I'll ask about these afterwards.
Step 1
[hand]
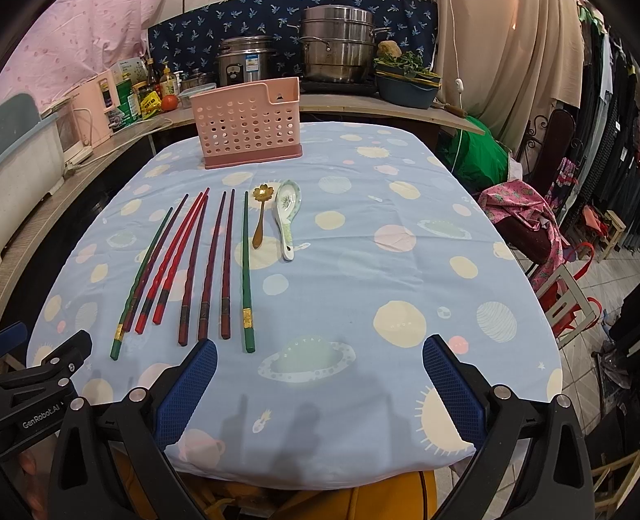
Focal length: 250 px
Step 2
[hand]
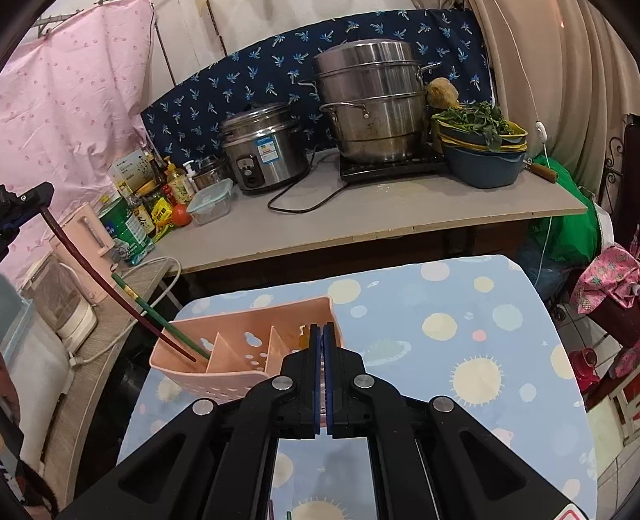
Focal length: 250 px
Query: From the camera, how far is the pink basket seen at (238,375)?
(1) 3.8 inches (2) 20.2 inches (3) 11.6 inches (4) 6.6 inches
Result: (4) 6.6 inches
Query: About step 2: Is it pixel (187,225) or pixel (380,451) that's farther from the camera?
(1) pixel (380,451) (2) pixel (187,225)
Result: (2) pixel (187,225)
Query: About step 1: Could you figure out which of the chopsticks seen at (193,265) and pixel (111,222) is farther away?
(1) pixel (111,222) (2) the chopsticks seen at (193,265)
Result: (1) pixel (111,222)
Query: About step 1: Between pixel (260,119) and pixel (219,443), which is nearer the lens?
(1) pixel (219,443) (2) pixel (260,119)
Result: (1) pixel (219,443)
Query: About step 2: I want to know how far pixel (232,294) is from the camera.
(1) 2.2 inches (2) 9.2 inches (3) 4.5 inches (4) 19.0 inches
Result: (4) 19.0 inches
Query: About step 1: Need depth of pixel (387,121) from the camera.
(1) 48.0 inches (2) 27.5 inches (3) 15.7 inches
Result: (2) 27.5 inches
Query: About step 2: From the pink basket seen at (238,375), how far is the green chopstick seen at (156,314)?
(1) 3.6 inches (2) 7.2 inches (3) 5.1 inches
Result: (3) 5.1 inches
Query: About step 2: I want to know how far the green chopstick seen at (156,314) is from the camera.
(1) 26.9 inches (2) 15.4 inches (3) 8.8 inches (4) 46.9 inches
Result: (3) 8.8 inches
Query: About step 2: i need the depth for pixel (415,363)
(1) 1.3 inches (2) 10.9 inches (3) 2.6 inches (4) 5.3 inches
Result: (2) 10.9 inches
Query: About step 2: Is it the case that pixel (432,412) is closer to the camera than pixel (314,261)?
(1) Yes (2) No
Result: (1) Yes
